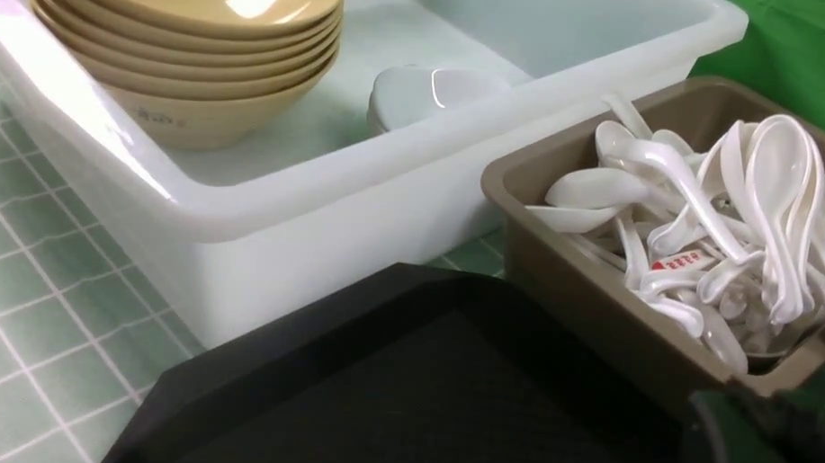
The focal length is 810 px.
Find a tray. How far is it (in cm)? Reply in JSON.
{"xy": [407, 419], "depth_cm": 47.8}
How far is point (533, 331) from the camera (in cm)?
54.7
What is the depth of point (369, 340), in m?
0.507
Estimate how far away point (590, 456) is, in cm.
48.2
